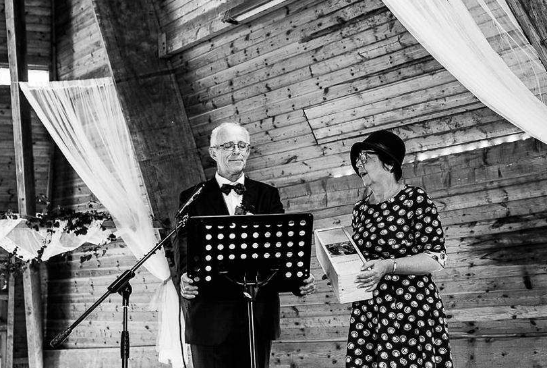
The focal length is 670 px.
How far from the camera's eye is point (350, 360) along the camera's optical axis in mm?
2489

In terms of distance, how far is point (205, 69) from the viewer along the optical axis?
4988mm

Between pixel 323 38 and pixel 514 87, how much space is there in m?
1.57

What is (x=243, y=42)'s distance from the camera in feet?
15.3

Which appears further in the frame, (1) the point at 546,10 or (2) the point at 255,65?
(2) the point at 255,65

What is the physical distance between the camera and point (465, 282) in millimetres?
3896

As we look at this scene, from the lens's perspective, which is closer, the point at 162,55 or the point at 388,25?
the point at 388,25

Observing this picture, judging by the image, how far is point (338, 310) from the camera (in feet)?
14.8

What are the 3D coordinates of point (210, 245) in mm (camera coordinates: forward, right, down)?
(2310, -219, 212)

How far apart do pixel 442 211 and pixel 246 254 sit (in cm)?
196

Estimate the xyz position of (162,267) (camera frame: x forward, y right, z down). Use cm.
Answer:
(488, -81, 61)

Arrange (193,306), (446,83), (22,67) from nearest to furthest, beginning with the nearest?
(193,306), (446,83), (22,67)

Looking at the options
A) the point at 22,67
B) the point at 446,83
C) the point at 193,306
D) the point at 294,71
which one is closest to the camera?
the point at 193,306

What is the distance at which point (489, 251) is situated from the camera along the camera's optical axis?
150 inches

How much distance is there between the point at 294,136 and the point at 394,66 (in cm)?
92

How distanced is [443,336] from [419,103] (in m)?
1.85

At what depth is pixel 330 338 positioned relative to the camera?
460 cm

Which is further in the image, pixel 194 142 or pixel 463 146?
pixel 194 142

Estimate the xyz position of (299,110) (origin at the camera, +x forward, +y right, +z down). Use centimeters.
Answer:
(453, 17, -50)

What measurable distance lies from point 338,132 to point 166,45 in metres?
1.59

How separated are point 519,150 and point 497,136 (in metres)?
0.16

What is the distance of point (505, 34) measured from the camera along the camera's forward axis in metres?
2.95

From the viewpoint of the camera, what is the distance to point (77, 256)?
20.8ft
